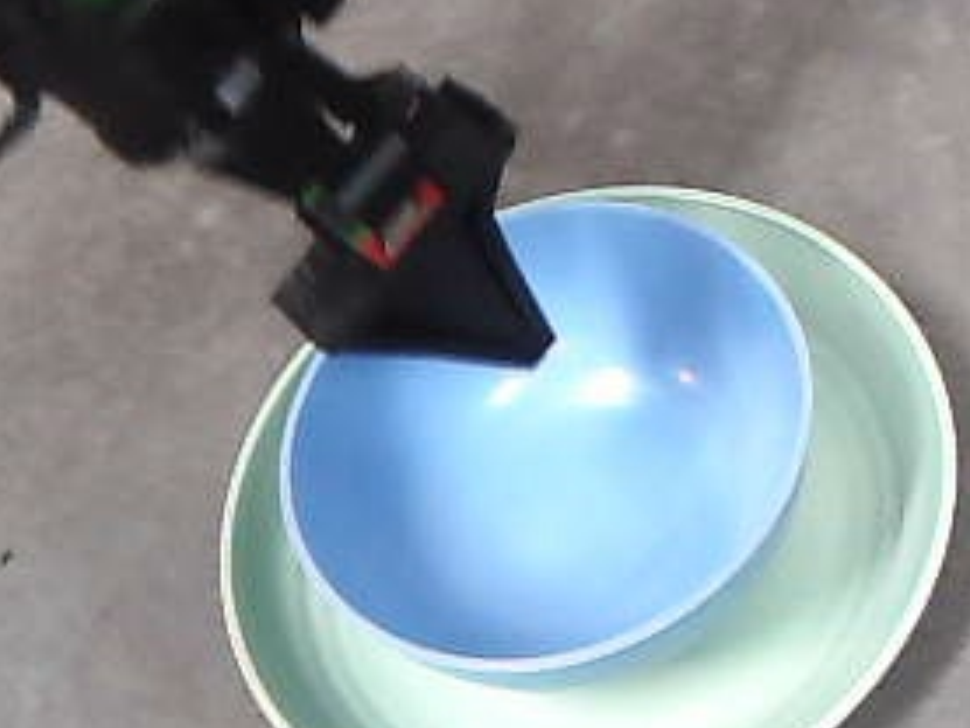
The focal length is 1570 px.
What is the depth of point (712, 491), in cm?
43.0
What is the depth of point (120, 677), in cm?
45.4
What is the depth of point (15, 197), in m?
0.556
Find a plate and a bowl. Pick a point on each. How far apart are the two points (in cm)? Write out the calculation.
Plate: at (863, 519), depth ≈ 41.8 cm
Bowl: at (541, 463), depth ≈ 45.0 cm
Difference across the image ≈ 8.8 cm
Depth difference = 45.0 − 41.8 = 3.2 cm
Distance = √(difference across the image² + depth difference²) = √(8.8² + 3.2²) = 9.4 cm
